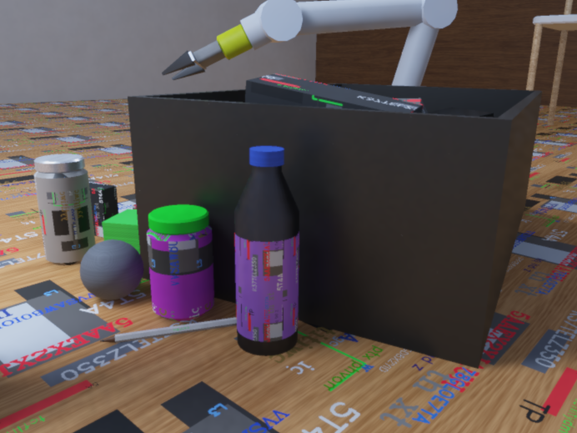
The camera's distance to the spot at pixel x=68, y=399 comes out to 40.0 centimeters.
The camera's distance to the jar @ x=64, y=208 comes out to 63.0 centimeters.
The camera's distance to the bottle @ x=267, y=258 comes out to 42.8 centimeters.
